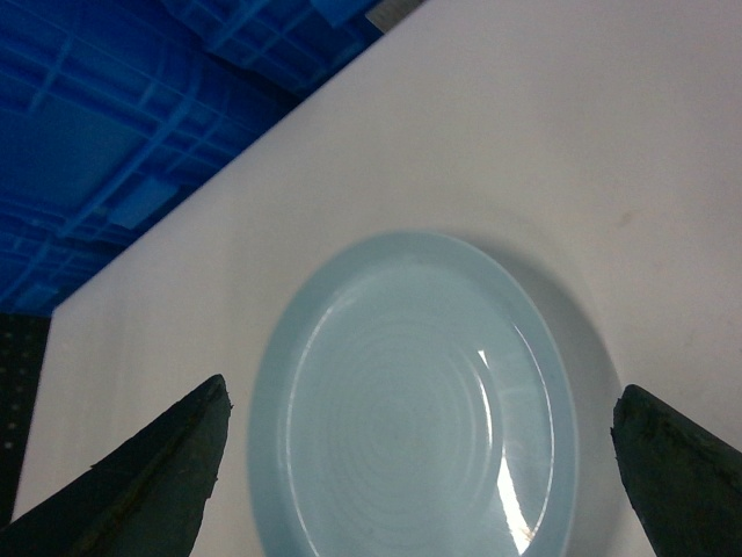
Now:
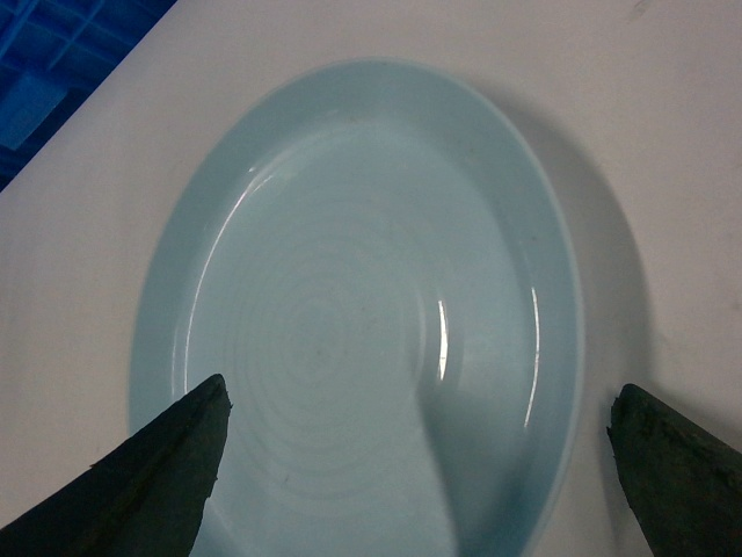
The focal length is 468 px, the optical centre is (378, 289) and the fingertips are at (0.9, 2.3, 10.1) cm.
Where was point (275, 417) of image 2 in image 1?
[362, 484]
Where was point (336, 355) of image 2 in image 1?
[409, 441]
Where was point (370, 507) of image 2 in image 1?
out of view
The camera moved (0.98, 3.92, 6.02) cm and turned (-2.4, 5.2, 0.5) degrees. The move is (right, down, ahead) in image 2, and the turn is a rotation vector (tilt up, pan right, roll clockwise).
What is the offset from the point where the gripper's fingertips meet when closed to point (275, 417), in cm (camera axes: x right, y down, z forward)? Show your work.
Match in image 1: (362, 484)
Lens distortion: small
With the camera's turn undone = (362, 484) rotated by (2.4, -5.2, -0.5) degrees = (321, 463)
Shift in x = 321 - 275 = 46 px
Pixels from centre = 321 - 378 = -57 px
Depth = (focal length * move right - pixels from centre * move ahead) / shift = (468 * 0.98 - (-57) * 6.02) / 46 = (458.64 - (-343.14)) / 46 = 801.78 / 46 = 17.4 cm
Right of the camera = (x - centre x) * depth / focal length = (275 - 378) * 17.4 / 468 = -3.8 cm
Down from the camera = (y - centre y) * depth / focal length = (417 - 289) * 17.4 / 468 = 4.8 cm
Offset = (right, down, depth) - fingertips = (-3.8, 4.8, 17.4) - (0.9, 2.3, 10.1) = (-4.7, 2.5, 7.3) cm
Between the fingers? no
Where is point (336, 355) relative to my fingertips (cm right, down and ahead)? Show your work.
Match in image 1: (409, 441)
Lens distortion: small
With the camera's turn undone = (409, 441) rotated by (2.4, -5.2, -0.5) degrees = (368, 419)
Shift in y = 419 - 355 = 64 px
Pixels from centre = 419 - 289 = 130 px
Depth = (focal length * move down - pixels from centre * move ahead) / shift = (468 * 3.92 - 130 * 6.02) / 64 = (1834.56 - 782.6) / 64 = 1051.96 / 64 = 16.4 cm
Right of the camera = (x - centre x) * depth / focal length = (336 - 378) * 16.4 / 468 = -1.5 cm
Down from the camera = (y - centre y) * depth / focal length = (355 - 289) * 16.4 / 468 = 2.3 cm
Offset = (right, down, depth) - fingertips = (-1.5, 2.3, 16.4) - (0.9, 2.3, 10.1) = (-2.4, 0.0, 6.3) cm
Between the fingers? no
